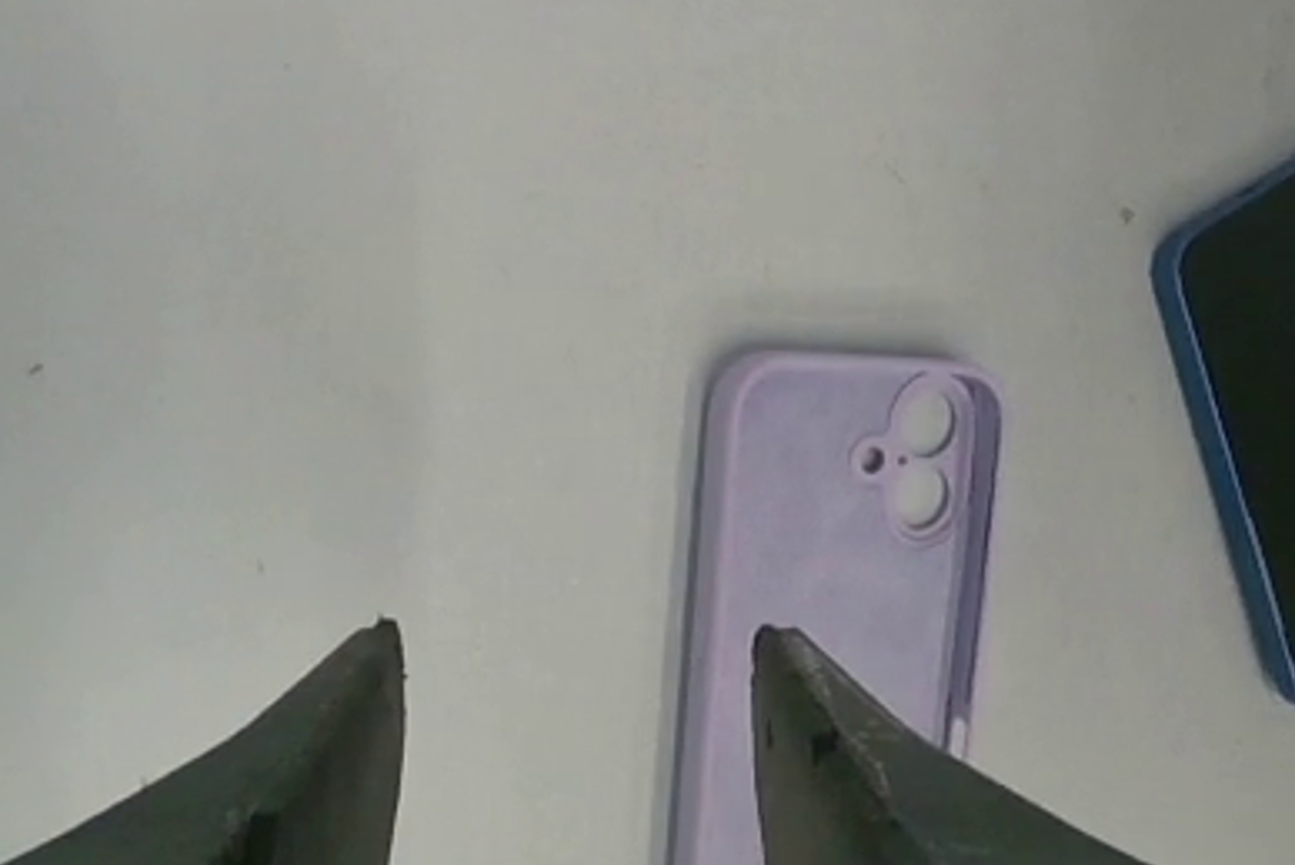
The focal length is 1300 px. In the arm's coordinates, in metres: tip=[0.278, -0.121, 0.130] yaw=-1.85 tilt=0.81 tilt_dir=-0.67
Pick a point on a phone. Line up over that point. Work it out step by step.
Phone: at (1269, 288)
Spot straight below the gripper: (355, 494)
Error right in the picture ≈ 0.237 m
Error up in the picture ≈ 0.040 m
Picture right, in the arm's axes = (cos(yaw), sin(yaw)) = (cos(-1.85), sin(-1.85)) = (-0.276, -0.961)
Picture up, in the arm's axes = (-sin(yaw), cos(yaw)) = (0.961, -0.276)
Move = error right × picture right + error up × picture up = 0.237 × (-0.276, -0.961) + 0.040 × (0.961, -0.276) = (-0.027, -0.239) m
Goal = tip + move = (0.278, -0.121) + (-0.027, -0.239) = (0.251, -0.360) m
Length of the move = √((-0.027)² + (-0.239)²) = 0.241 m
Lined up before moving (within 0.02 m)? 0.241 ≥ 0.02, so no
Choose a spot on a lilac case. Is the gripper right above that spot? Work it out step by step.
Lilac case: at (812, 475)
Spot straight below the gripper: (355, 494)
Error right in the picture ≈ 0.106 m
Error up in the picture ≈ -0.002 m
Picture right, in the arm's axes = (cos(yaw), sin(yaw)) = (cos(-1.85), sin(-1.85)) = (-0.276, -0.961)
Picture up, in the arm's axes = (-sin(yaw), cos(yaw)) = (0.961, -0.276)
Move = error right × picture right + error up × picture up = 0.106 × (-0.276, -0.961) + (-0.002) × (0.961, -0.276) = (-0.031, -0.101) m
Goal = tip + move = (0.278, -0.121) + (-0.031, -0.101) = (0.247, -0.222) m
Length of the move = √((-0.031)² + (-0.101)²) = 0.106 m
Lined up (within 0.02 m)? 0.106 ≥ 0.02, so no
